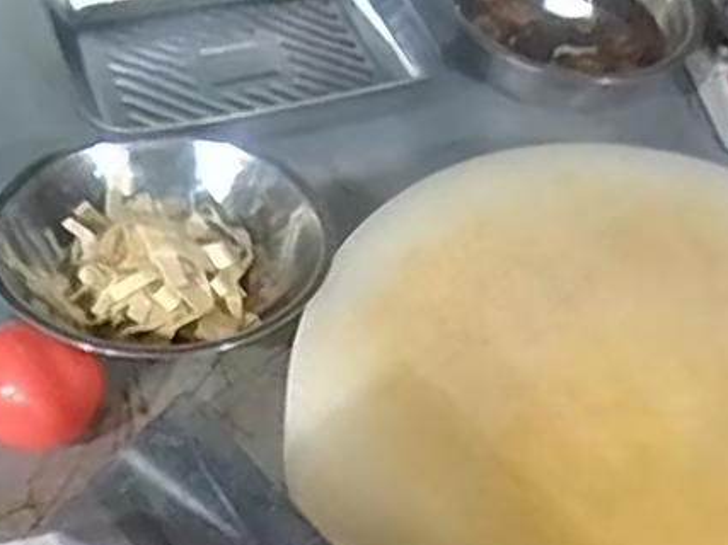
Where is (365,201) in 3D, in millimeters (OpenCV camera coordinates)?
(2, -47, 706)

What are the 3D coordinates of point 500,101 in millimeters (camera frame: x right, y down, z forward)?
(104, -127, 777)

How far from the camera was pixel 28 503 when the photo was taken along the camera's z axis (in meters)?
0.530

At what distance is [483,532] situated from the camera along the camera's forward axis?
1.603 feet

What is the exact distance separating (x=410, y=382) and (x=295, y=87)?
0.998ft

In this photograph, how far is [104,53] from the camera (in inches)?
30.04

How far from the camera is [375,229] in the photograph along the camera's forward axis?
1.970 feet

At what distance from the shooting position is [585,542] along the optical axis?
1.609 ft

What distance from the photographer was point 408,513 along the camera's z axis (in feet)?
1.616

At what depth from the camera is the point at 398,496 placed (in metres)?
0.498

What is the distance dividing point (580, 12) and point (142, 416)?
492mm

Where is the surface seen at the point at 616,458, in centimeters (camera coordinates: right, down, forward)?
(13.6, 10.0, 52.7)

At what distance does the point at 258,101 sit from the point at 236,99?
1.6 centimetres

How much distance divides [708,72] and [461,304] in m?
0.354

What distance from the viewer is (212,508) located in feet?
1.269

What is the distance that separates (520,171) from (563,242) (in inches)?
2.22

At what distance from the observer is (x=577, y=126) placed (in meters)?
0.783
